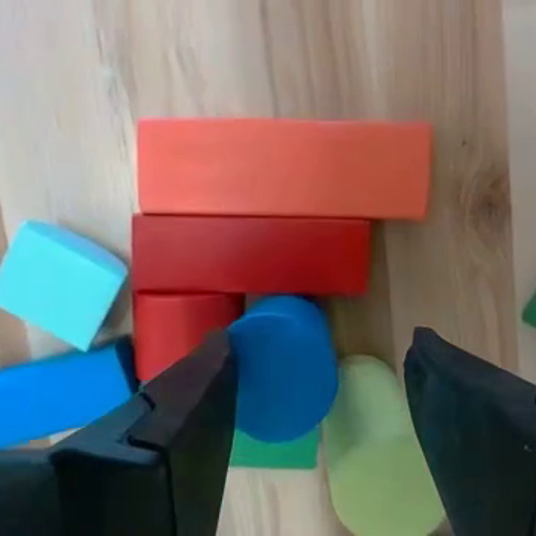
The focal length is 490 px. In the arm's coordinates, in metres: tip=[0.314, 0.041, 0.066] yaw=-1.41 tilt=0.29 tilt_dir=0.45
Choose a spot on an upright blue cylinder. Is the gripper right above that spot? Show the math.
Upright blue cylinder: at (284, 365)
Where the gripper would land: (319, 354)
Gap right in the image ≈ -0.008 m
Gap up in the image ≈ -0.003 m
Image right, in the arm's axes = (cos(yaw), sin(yaw)) = (cos(-1.41), sin(-1.41)) = (0.160, -0.987)
Image up, in the arm's axes = (-sin(yaw), cos(yaw)) = (0.987, 0.160)
Move = gap right · image right + gap up · image up = -0.008 · (0.160, -0.987) + (-0.003) · (0.987, 0.160) = (-0.004, 0.007) m
New position = tip + move = (0.314, 0.041) + (-0.004, 0.007) = (0.310, 0.048) m
Length of the move = √((-0.004)² + 0.007²) = 0.008 m
Lined up (within 0.02 m)? 0.008 < 0.02, so yes
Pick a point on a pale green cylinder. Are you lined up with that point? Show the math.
Pale green cylinder: at (379, 448)
Where the gripper would land: (319, 354)
Gap right in the image ≈ 0.015 m
Gap up in the image ≈ -0.023 m
Image right, in the arm's axes = (cos(yaw), sin(yaw)) = (cos(-1.41), sin(-1.41)) = (0.160, -0.987)
Image up, in the arm's axes = (-sin(yaw), cos(yaw)) = (0.987, 0.160)
Move = gap right · image right + gap up · image up = 0.015 · (0.160, -0.987) + (-0.023) · (0.987, 0.160) = (-0.020, -0.018) m
New position = tip + move = (0.314, 0.041) + (-0.020, -0.018) = (0.294, 0.023) m
Length of the move = √((-0.020)² + (-0.018)²) = 0.027 m
Lined up (within 0.02 m)? 0.027 ≥ 0.02, so no
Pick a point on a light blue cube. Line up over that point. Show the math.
Light blue cube: at (57, 281)
Where the gripper would land: (319, 354)
Gap right in the image ≈ -0.082 m
Gap up in the image ≈ 0.013 m
Image right, in the arm's axes = (cos(yaw), sin(yaw)) = (cos(-1.41), sin(-1.41)) = (0.160, -0.987)
Image up, in the arm's axes = (-sin(yaw), cos(yaw)) = (0.987, 0.160)
Move = gap right · image right + gap up · image up = -0.082 · (0.160, -0.987) + 0.013 · (0.987, 0.160) = (0.000, 0.083) m
New position = tip + move = (0.314, 0.041) + (0.000, 0.083) = (0.314, 0.124) m
Length of the move = √(0.000² + 0.083²) = 0.083 m
Lined up already (within 0.02 m)? 0.083 ≥ 0.02, so no
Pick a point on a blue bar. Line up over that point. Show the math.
Blue bar: at (23, 397)
Where the gripper would land: (319, 354)
Gap right in the image ≈ -0.100 m
Gap up in the image ≈ -0.027 m
Image right, in the arm's axes = (cos(yaw), sin(yaw)) = (cos(-1.41), sin(-1.41)) = (0.160, -0.987)
Image up, in the arm's axes = (-sin(yaw), cos(yaw)) = (0.987, 0.160)
Move = gap right · image right + gap up · image up = -0.100 · (0.160, -0.987) + (-0.027) · (0.987, 0.160) = (-0.043, 0.094) m
New position = tip + move = (0.314, 0.041) + (-0.043, 0.094) = (0.271, 0.135) m
Length of the move = √((-0.043)² + 0.094²) = 0.103 m
Lined up already (within 0.02 m)? 0.103 ≥ 0.02, so no
